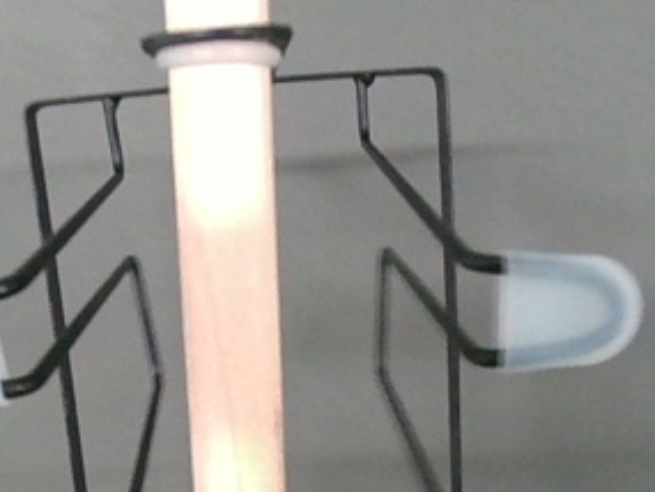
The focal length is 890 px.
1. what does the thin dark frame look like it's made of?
Black-coated metal wire
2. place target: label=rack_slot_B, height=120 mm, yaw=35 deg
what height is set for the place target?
120 mm
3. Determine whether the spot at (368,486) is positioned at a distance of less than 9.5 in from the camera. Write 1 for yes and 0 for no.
0
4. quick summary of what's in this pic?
A close-up of a black wire rack with soft-looking translucent end caps on its side arms and a bright, pale pinkish bar running vertically up the middle, all against a plain grey surface.
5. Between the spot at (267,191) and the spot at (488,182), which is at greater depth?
the spot at (488,182)
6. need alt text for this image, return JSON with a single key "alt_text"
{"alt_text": "A pale pinkish upright bar in front of a black wire rack with translucent bluish tips, against a grey background"}
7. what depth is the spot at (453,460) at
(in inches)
18.2 in
